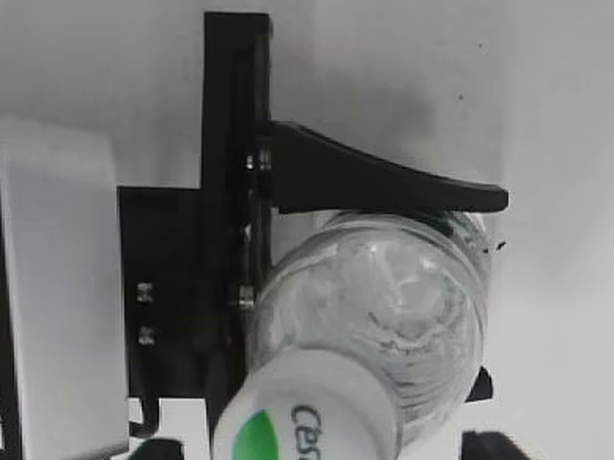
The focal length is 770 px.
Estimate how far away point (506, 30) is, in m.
0.263
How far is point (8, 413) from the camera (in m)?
0.161
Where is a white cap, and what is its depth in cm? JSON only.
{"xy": [306, 437], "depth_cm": 12.9}
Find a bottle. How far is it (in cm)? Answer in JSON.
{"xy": [369, 319], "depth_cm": 18.2}
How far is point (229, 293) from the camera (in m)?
0.215
